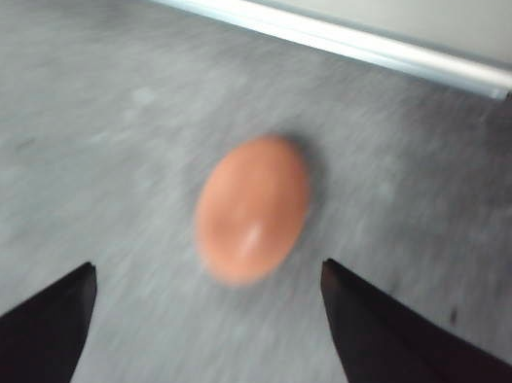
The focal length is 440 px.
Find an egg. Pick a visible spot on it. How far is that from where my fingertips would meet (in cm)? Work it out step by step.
Where the fingertips would meet: at (211, 274), depth ≈ 12.3 cm
Egg: at (253, 200), depth ≈ 16.2 cm
Forward = object depth - fingertip depth = 16.2 - 12.3 = 3.9 cm
Right of the fingertips ≈ 1.6 cm
Down from the fingertips ≈ -1.8 cm
Total distance = √(forward² + right² + down²) = √(3.9² + 1.6² + (-1.8)²) = 4.6 cm
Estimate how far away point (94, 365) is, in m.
0.201
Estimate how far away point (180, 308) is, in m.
0.199
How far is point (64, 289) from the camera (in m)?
0.103
